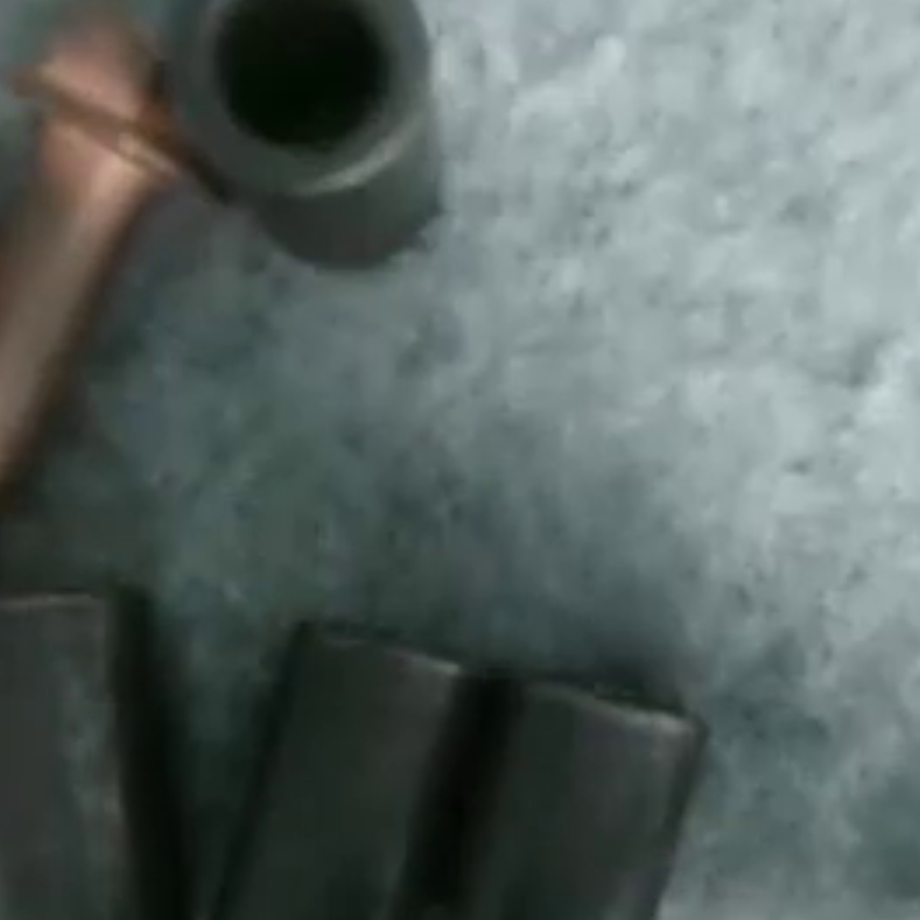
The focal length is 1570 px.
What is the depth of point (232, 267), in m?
0.139
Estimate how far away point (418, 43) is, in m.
0.109
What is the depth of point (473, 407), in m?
0.137
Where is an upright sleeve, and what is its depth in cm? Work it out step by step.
Pixel: (348, 176)
Edge pixels: (167, 109), (432, 85)
Apparent size = sqrt((432 - 167)^2 + (109 - 85)^2) = 266 px
True size ≈ 1.8 cm
Depth = focal length * true size / apparent size = 1570 * 1.8 / 266 = 10.6 cm
